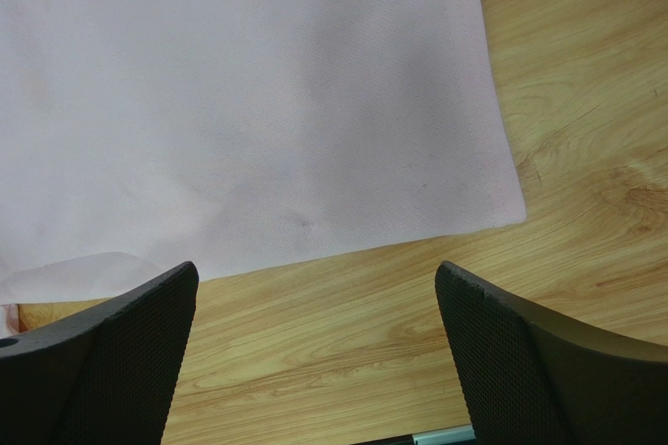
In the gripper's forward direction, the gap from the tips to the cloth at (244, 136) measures 0.10m.
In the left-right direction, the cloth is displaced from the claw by 0.04m to the left.
